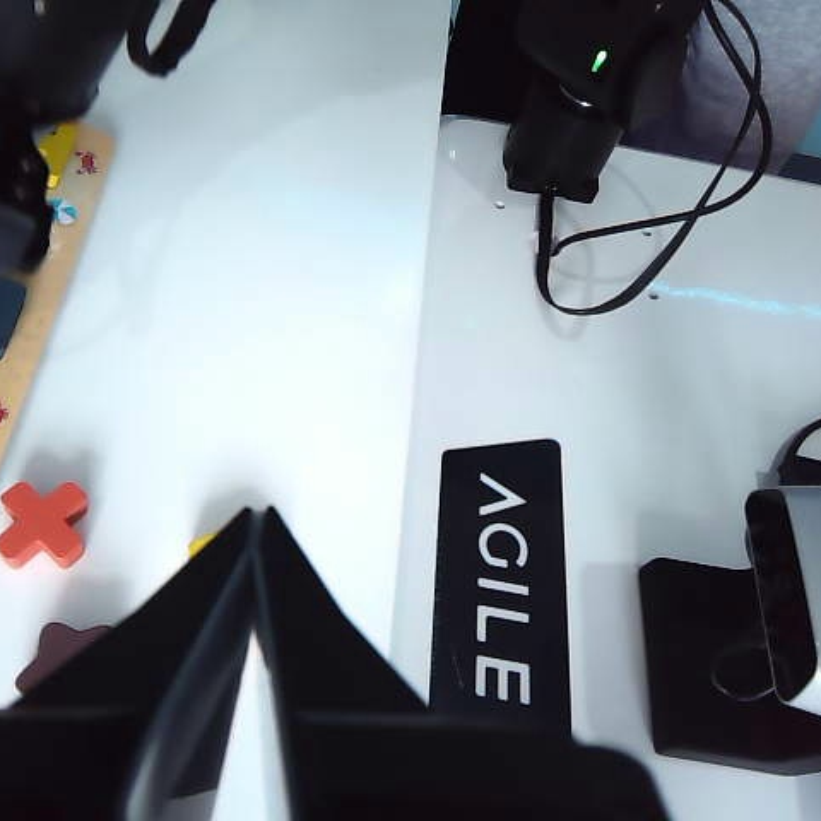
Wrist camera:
width of the black plate (centimetres): 8.4
length (the black plate) (centimetres): 17.2
3D distance between the black plate at pixel x=500, y=572 and the white table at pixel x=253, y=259 (centimetres): 25.2
